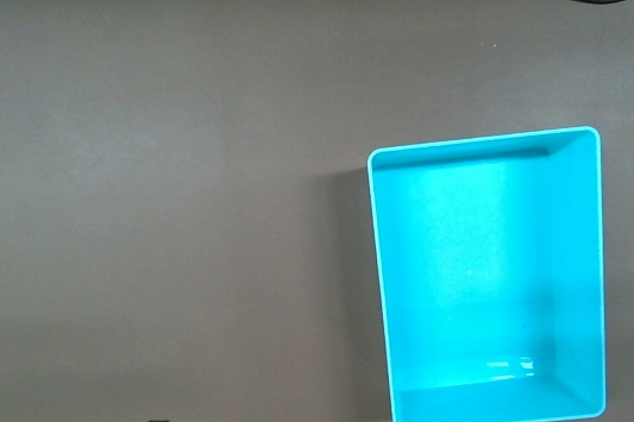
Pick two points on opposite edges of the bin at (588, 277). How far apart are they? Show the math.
Actual size ~ 25.6 cm
Edges: (380, 293), (603, 271)
Size in the image = sqrt((603 - 380)**2 + (293 - 271)**2) = 224 px
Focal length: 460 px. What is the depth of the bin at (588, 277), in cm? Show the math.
Distance from the camera = focal length * actual size / size in the image = 460 * 25.6 / 224 = 52.6 cm
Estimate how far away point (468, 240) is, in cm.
58.9
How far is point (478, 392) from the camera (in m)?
0.591
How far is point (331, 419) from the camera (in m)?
0.624
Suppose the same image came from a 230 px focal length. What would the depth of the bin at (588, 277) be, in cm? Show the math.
Distance from the camera = focal length * actual size / size in the image = 230 * 25.6 / 224 = 26.3 cm
